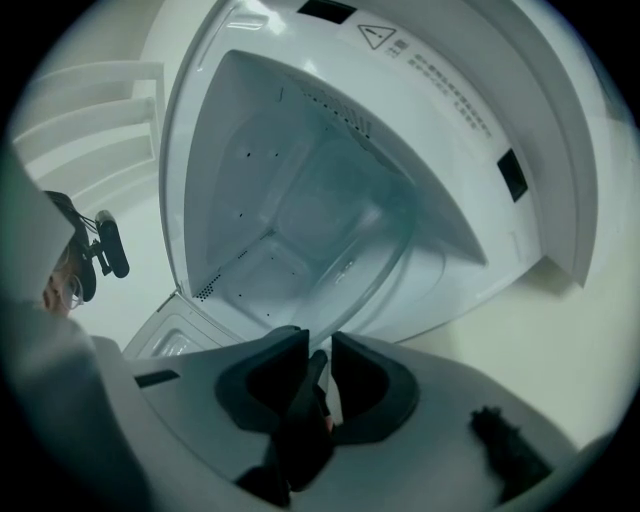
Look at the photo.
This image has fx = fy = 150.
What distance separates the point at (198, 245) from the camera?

13.9 cm

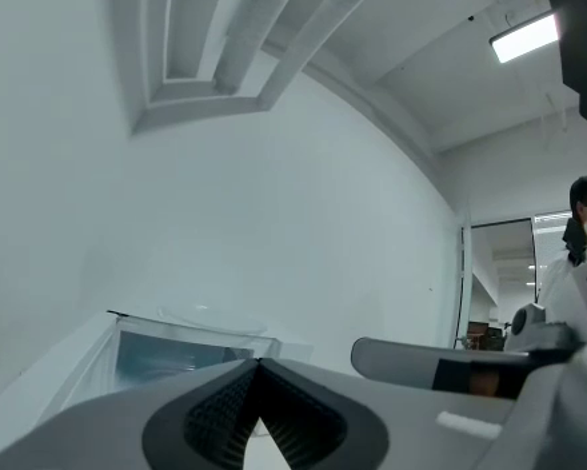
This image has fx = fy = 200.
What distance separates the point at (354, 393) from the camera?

6.5 cm

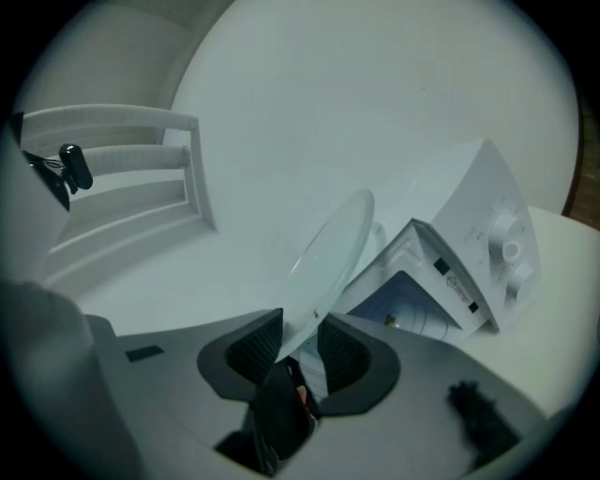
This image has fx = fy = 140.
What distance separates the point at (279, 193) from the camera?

52.2 cm

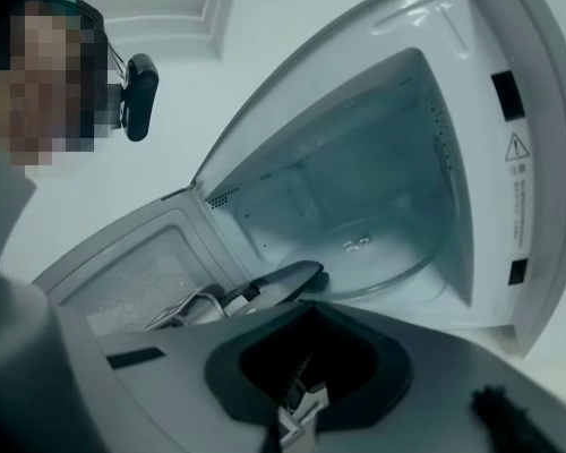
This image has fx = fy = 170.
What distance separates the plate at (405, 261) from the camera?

17.0 cm

